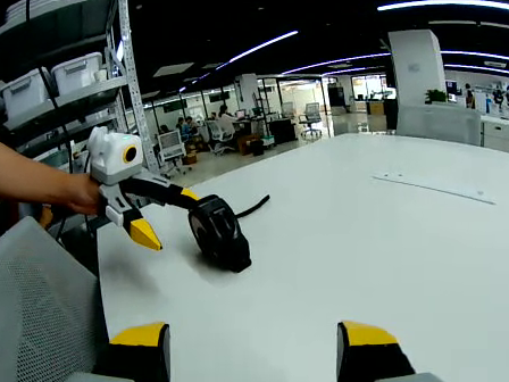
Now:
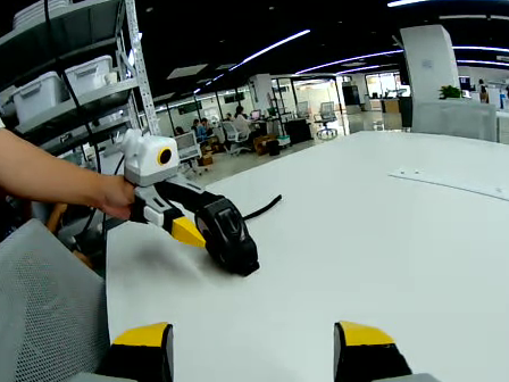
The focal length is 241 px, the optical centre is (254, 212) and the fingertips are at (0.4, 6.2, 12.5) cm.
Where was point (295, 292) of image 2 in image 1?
[287, 289]
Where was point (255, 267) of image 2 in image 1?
[247, 264]
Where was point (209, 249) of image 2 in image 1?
[202, 247]
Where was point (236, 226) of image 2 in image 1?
[230, 225]
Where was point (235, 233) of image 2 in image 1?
[229, 231]
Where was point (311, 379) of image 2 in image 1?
[306, 379]
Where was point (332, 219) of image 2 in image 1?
[319, 220]
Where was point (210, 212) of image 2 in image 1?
[205, 210]
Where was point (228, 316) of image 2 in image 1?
[224, 312]
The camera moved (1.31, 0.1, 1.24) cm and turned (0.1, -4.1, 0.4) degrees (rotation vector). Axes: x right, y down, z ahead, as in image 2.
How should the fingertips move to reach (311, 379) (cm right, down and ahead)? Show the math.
In image 1: (306, 379)
Lens distortion: noticeable, but triangulation still works here
With the camera's turn undone = (306, 379) rotated by (-0.1, 4.1, -0.4) degrees = (326, 382)
Disparity in x = 326 - 311 = 15 px
Pixels from centre = 326 - 254 = 72 px
Depth = (focal length * move right - pixels from centre * move ahead) / disparity = (241 * 1.31 - 72 * 1.24) / 15 = (315.71 - 89.28) / 15 = 226.43 / 15 = 15.1 cm
Right of the camera ≈ 4.4 cm
Down from the camera ≈ 12.9 cm
From the fingertips = (right, down, depth) - fingertips = (4.4, 12.9, 15.1) - (0.4, 6.2, 12.5) = (4.0, 6.7, 2.6) cm
Between the fingers? no
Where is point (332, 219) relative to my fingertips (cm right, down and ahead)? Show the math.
In image 1: (319, 220)
Lens distortion: small
With the camera's turn undone = (319, 220) rotated by (-0.1, 4.1, -0.4) degrees = (338, 220)
Disparity in x = 338 - 332 = 6 px, too small to triangulate
Depth ≈ 35.2 cm
Right of the camera ≈ 11.7 cm
Down from the camera ≈ 1.1 cm
From the fingertips = (right, down, depth) - fingertips = (11.7, 1.1, 35.2) - (0.4, 6.2, 12.5) = (11.3, -5.1, 22.7) cm
Between the fingers? no
